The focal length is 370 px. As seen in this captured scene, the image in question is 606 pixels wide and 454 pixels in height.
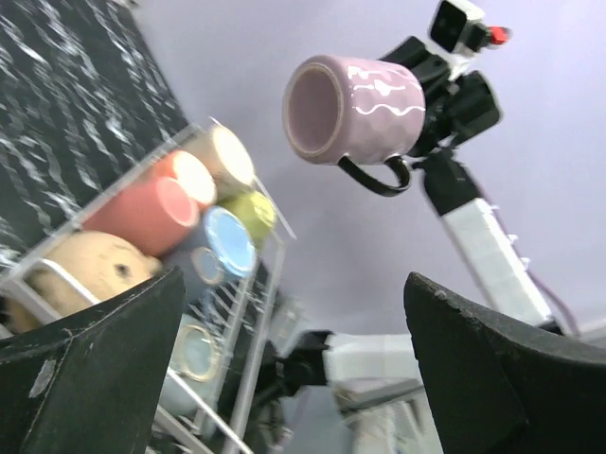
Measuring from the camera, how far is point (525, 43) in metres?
0.643

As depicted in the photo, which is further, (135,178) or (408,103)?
(135,178)

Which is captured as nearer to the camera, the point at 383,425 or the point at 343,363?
the point at 343,363

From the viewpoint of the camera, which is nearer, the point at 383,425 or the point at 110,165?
the point at 110,165

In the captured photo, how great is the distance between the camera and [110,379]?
0.091m

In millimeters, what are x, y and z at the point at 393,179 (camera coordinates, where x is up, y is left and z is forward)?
(104, -201, 766)

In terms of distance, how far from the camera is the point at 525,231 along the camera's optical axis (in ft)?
2.381

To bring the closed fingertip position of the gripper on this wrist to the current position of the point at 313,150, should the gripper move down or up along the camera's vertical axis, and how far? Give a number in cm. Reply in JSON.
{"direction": "up", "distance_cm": 8.2}

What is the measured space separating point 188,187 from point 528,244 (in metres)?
0.662

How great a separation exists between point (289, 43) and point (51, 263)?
2.229 ft

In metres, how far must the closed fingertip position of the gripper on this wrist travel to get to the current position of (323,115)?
0.179

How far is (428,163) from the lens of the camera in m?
0.472

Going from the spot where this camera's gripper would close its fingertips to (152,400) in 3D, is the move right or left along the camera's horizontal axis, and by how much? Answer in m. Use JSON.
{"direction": "left", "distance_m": 0.044}

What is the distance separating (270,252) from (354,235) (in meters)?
0.200

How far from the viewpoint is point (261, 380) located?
1.949 ft

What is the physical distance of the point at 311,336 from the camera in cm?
60.0

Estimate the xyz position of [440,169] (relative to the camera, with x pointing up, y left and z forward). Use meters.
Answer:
(0.075, -0.182, 0.466)

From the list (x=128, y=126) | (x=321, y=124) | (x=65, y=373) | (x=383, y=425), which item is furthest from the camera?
(x=383, y=425)

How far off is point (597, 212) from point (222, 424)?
0.761 metres

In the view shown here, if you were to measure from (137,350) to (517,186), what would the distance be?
773 mm

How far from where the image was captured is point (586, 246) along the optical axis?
2.338 ft

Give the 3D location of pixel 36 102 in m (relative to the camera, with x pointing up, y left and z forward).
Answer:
(0.162, 0.331, 0.467)

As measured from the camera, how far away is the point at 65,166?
0.466 meters

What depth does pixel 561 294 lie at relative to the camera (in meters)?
0.745

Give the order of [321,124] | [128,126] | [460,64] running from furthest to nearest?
[128,126]
[460,64]
[321,124]

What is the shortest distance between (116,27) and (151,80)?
0.366 feet

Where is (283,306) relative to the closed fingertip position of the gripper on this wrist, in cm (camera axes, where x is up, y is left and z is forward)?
(-15.6, 2.7, 69.1)
